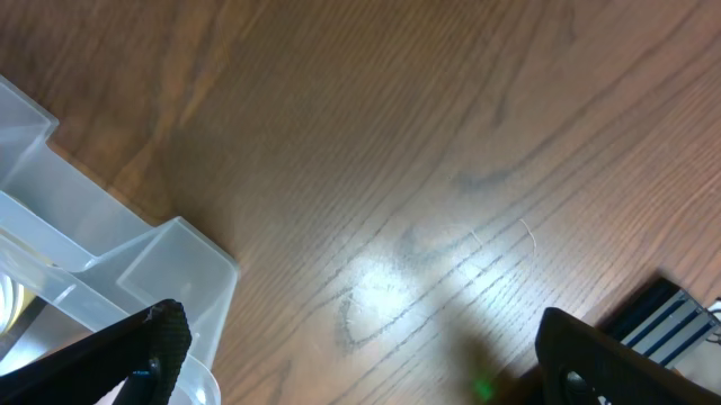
- How far away along the pointing direction is the container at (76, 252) from the gripper fingertips? (Unit: cm) Number only.
= 7.9
- Compute the lateral displacement of the container from the center of the fingertips. (Unit: cm) Number only. Count right as positive.
= -13.9
